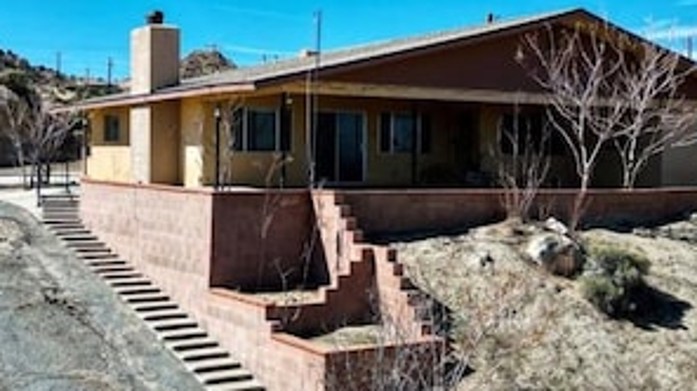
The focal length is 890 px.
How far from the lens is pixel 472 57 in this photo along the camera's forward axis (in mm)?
22166

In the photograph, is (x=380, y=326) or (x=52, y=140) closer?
(x=380, y=326)

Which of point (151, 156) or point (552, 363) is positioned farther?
point (151, 156)

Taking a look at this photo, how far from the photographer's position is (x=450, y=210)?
62.2 ft

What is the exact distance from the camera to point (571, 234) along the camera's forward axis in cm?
1826

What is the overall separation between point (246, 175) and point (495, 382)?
9.16 metres

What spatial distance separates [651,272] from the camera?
17.3m

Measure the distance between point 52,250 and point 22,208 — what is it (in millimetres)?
4992

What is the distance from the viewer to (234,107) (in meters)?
21.2

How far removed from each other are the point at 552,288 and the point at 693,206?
23.5 ft

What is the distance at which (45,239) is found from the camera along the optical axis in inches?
858

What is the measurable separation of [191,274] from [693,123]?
15.5m

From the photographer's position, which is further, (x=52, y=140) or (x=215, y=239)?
(x=52, y=140)

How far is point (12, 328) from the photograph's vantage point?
16.3 m

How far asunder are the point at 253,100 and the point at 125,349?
7.30m

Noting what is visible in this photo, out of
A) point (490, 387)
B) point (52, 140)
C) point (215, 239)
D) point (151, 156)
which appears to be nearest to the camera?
point (490, 387)

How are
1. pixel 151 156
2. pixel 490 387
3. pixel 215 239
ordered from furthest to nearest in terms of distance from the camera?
pixel 151 156 > pixel 215 239 > pixel 490 387

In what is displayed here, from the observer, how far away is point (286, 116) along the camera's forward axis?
21.5 metres

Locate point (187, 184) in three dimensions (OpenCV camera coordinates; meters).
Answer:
(-4.10, -0.29, 23.32)

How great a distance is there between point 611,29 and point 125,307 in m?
14.2

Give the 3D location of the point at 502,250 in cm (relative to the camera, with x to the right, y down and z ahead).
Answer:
(305, 108, 1750)

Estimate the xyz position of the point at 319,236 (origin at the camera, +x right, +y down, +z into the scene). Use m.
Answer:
(-0.57, 0.82, 18.22)

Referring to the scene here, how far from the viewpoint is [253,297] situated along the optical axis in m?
16.1
